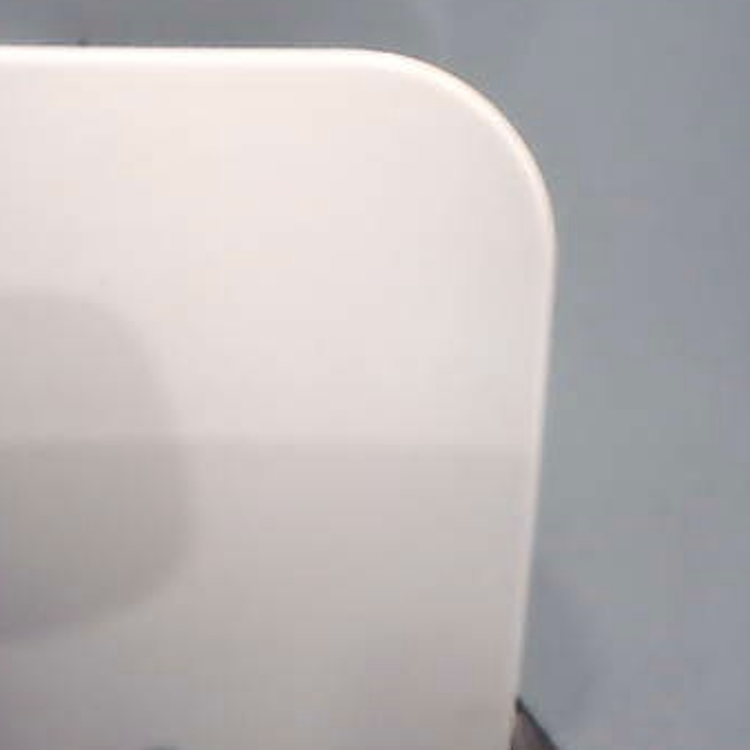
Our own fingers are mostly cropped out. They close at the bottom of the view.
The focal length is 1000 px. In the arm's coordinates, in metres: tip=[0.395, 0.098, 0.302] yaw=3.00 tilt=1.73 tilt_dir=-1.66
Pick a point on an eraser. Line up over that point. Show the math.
Eraser: at (140, 450)
Where the gripper would land: (177, 726)
Offset right in the picture: about -0.011 m
Offset up in the picture: about -0.002 m
Picture right, in the arm's axes = (cos(yaw), sin(yaw)) = (cos(3.00), sin(3.00)) = (-0.990, 0.141)
Picture up, in the arm's axes = (-sin(yaw), cos(yaw)) = (-0.141, -0.990)
Move = offset right * picture right + offset up * picture up = -0.011 * (-0.990, 0.141) + (-0.002) * (-0.141, -0.990) = (0.011, 0.000) m
New position = tip + move = (0.395, 0.098) + (0.011, 0.000) = (0.406, 0.098) m
Length of the move = sqrt(0.011^2 + 0.000^2) = 0.011 m
Lined up to begin with (within 0.02 m)? 0.011 < 0.02, so yes
